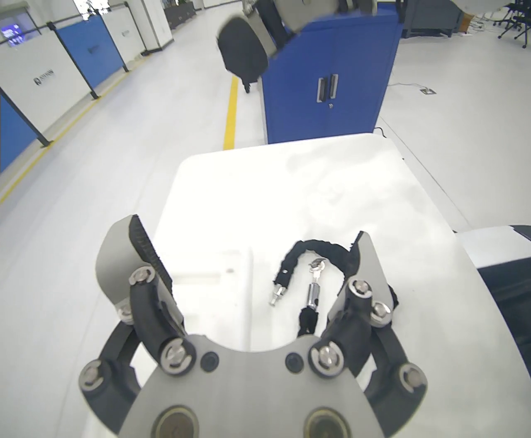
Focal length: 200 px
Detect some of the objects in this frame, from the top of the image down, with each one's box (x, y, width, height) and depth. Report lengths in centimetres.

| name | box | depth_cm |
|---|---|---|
| gray cabinet | [164, 1, 32, 28] | 488.8 |
| blue metal cabinet | [262, 5, 140, 138] | 89.9 |
| white partition panel | [102, 7, 44, 56] | 360.4 |
| blue partition panel | [58, 16, 64, 72] | 295.2 |

